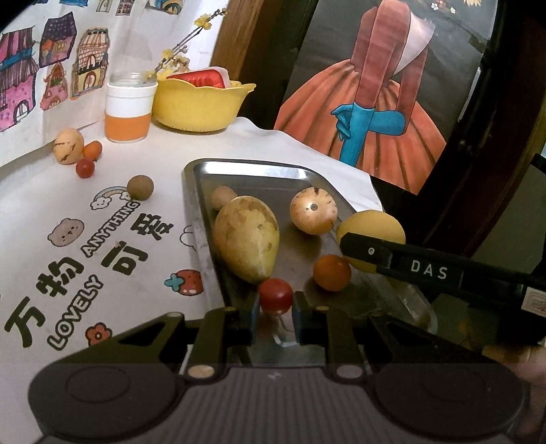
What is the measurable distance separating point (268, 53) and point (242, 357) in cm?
80.6

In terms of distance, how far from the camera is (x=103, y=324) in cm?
13.1

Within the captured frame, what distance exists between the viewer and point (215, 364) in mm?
64

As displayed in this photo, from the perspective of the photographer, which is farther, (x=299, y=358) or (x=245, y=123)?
(x=245, y=123)

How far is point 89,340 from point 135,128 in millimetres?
329

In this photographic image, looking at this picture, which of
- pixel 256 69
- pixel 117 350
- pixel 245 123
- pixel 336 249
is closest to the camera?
pixel 117 350

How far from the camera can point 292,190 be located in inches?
13.78

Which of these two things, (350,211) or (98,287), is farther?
(350,211)

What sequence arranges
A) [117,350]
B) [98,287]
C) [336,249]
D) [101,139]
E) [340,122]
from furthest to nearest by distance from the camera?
[340,122]
[101,139]
[336,249]
[98,287]
[117,350]

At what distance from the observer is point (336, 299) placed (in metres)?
0.215

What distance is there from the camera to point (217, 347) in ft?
0.243

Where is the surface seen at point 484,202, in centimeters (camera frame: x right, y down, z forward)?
(70.6, -12.0, 63.2)

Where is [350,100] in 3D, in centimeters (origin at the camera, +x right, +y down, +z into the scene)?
(24.1, -43.9, 70.3)

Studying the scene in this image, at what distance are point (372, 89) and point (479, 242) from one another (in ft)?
1.994

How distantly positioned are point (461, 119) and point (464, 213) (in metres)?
0.356

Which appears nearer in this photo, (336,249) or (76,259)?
(76,259)

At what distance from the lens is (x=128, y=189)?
229mm

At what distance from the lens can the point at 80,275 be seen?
15.0 centimetres

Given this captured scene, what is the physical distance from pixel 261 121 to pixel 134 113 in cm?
54.0

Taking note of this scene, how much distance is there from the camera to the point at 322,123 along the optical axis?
761 mm

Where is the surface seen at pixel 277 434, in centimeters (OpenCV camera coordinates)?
(0.0, 3.6, 3.6)

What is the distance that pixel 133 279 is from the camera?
168mm

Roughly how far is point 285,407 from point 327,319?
0.189 ft
